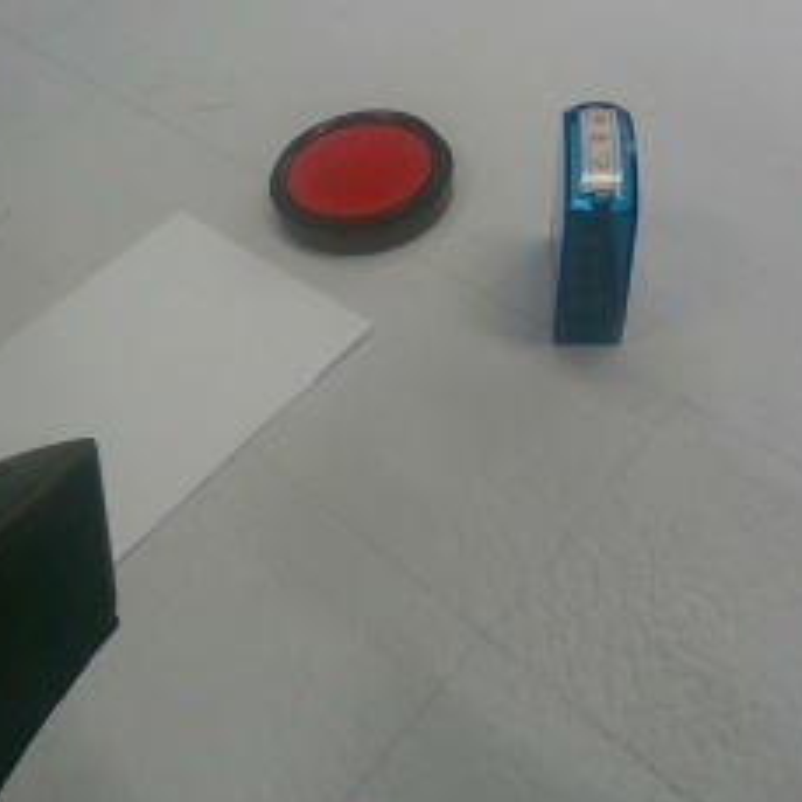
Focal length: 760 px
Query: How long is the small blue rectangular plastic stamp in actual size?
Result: 6.9 centimetres.
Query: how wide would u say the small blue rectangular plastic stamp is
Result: 2.1 centimetres
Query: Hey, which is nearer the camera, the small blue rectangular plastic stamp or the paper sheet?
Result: The small blue rectangular plastic stamp is nearer.
